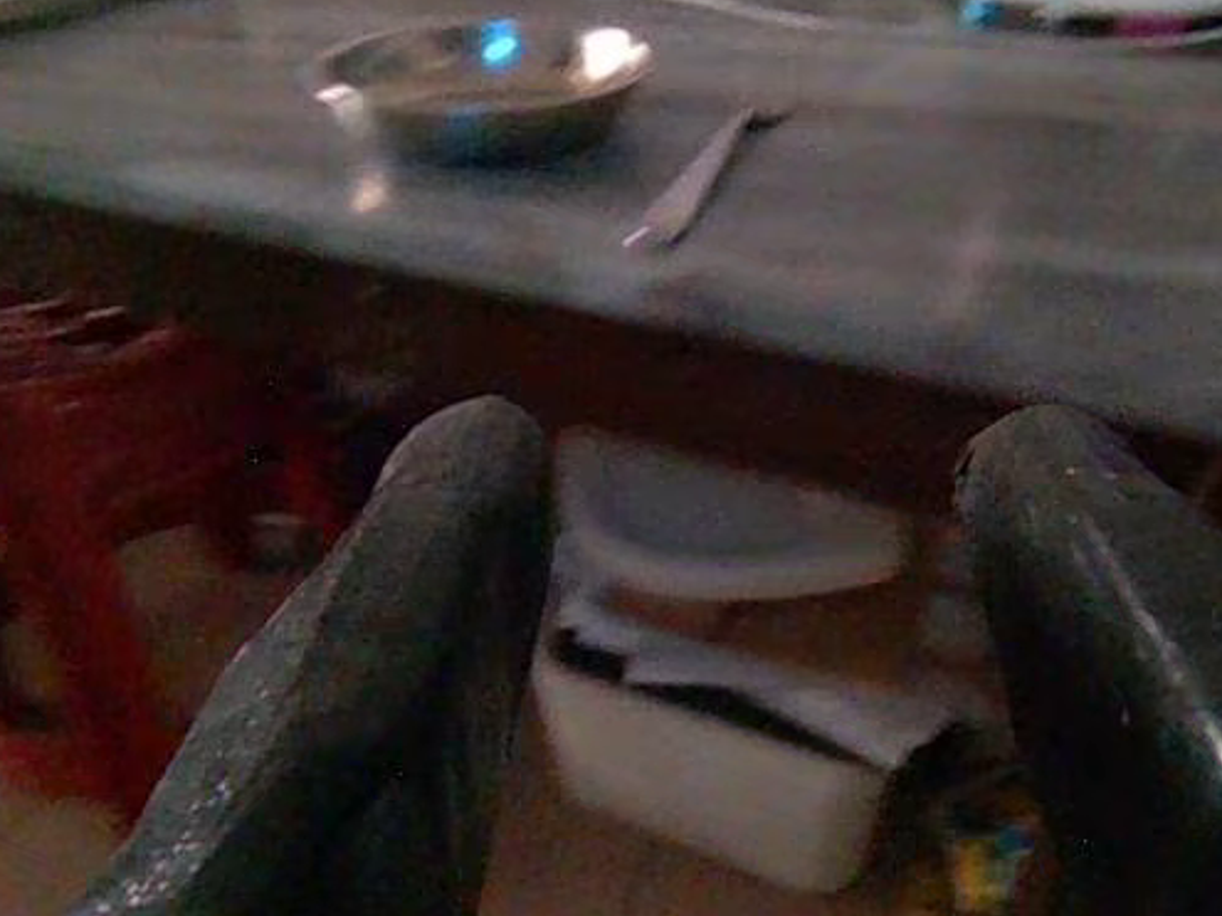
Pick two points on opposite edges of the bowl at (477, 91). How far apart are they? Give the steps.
True size ≈ 12.1 cm
Edge pixels: (314, 91), (630, 91)
Size in pixels = 630 − 314 = 316 px
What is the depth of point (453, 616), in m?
0.066
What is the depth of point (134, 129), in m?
0.415
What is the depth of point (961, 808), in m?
0.799
